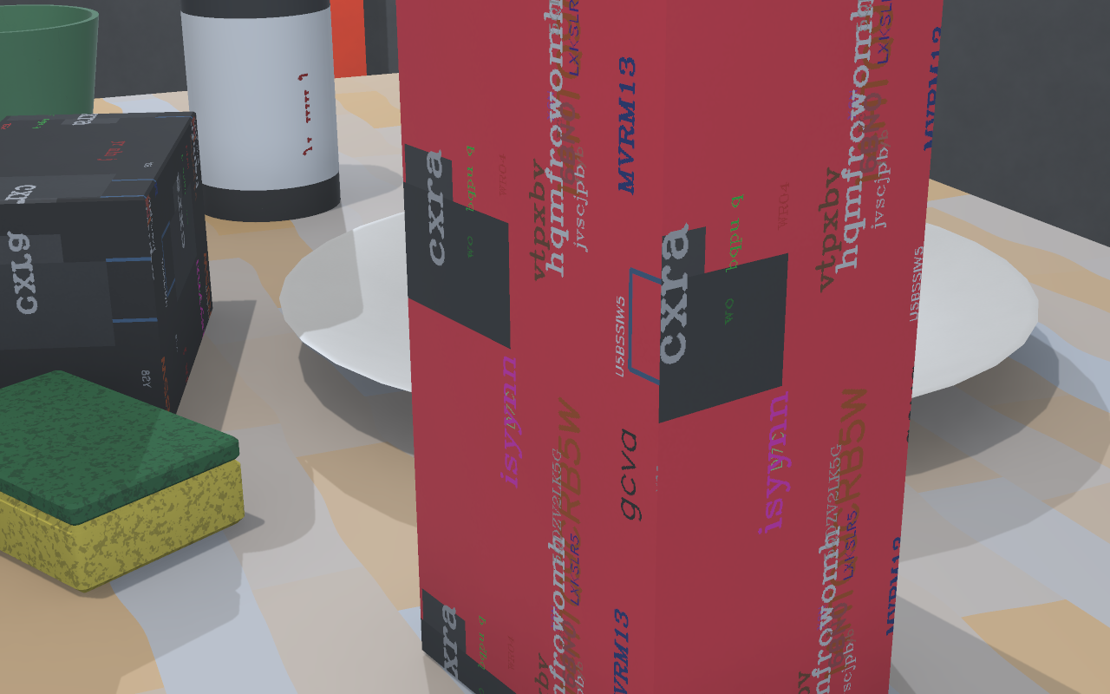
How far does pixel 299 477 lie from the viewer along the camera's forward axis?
0.47 metres

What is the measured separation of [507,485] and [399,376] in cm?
17.2

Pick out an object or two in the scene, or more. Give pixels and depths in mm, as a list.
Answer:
- sponge (107, 480): 411 mm

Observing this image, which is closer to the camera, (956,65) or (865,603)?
(865,603)

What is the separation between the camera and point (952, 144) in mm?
3181

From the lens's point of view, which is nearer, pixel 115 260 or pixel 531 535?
pixel 531 535

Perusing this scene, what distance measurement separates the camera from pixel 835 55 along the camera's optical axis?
28.2 centimetres

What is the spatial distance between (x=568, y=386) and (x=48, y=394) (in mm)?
222

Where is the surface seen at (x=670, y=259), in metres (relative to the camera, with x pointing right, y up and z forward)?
(0.020, 0.015, 0.273)

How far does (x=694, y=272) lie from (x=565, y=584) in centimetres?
7.7

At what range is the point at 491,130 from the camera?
0.31m

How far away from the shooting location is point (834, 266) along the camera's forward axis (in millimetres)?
298

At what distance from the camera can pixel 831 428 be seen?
0.31 m

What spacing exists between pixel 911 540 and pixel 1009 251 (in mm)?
283

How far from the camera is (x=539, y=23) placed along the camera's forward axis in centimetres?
28.6

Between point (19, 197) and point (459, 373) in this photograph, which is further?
point (19, 197)

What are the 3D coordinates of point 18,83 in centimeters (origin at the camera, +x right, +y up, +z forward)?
(-24.9, 12.2, 73.7)

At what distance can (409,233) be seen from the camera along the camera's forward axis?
34.1 centimetres
